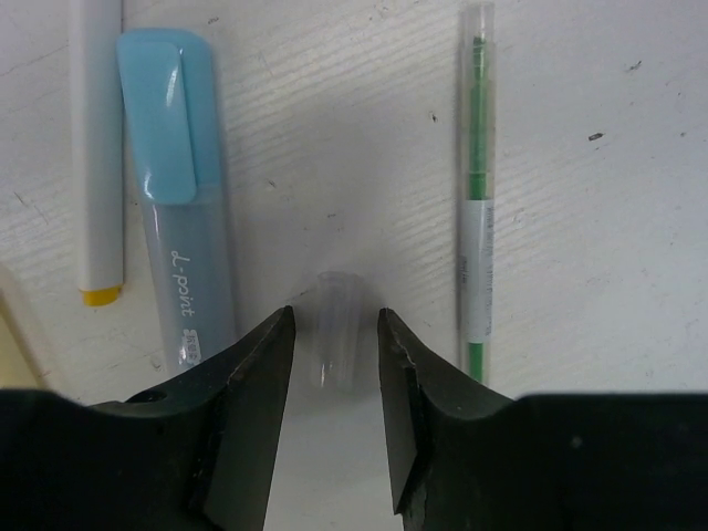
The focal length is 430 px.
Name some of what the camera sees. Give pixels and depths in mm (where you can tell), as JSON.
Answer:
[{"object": "green refill", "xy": [477, 188], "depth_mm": 138}, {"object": "small clear plastic cap", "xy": [337, 291]}, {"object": "pale blue highlighter", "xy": [177, 198], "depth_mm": 120}]

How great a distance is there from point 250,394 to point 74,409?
0.165ft

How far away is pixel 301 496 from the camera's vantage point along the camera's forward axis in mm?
175

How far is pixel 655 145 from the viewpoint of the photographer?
136 millimetres

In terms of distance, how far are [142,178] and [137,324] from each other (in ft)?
0.18

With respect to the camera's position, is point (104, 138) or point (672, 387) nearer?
point (104, 138)

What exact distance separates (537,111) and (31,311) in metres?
0.18

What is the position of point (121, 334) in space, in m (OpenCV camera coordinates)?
(-0.081, 0.022, 0.150)

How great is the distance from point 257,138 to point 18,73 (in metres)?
0.07

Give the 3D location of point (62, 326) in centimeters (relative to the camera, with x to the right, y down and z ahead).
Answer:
(-10.0, 1.9, 14.8)

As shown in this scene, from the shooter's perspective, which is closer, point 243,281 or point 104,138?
point 104,138

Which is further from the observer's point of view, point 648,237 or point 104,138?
point 648,237

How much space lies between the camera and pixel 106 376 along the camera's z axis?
0.15 meters

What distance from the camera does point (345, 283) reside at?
0.15 meters

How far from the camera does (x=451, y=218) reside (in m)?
0.14

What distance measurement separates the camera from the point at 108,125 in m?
0.12

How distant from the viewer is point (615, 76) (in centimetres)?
12.9

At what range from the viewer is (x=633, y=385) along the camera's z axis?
16.4 cm
